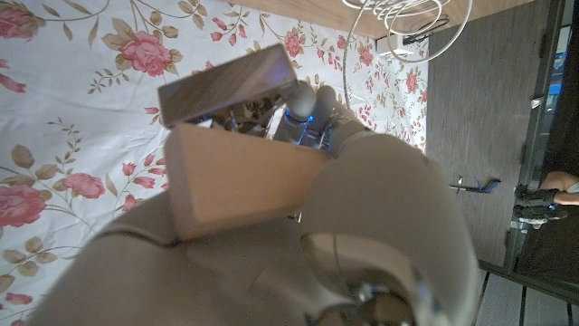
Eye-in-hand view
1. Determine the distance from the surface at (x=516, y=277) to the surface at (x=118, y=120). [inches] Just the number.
98.4
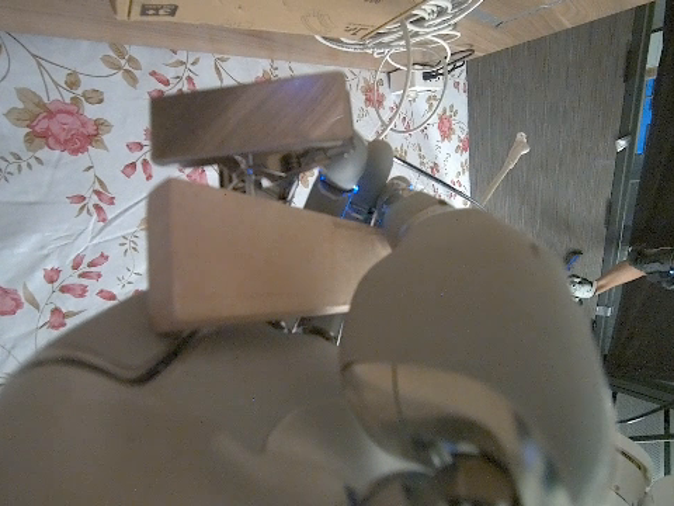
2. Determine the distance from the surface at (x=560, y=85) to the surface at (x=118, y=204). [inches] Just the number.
78.0
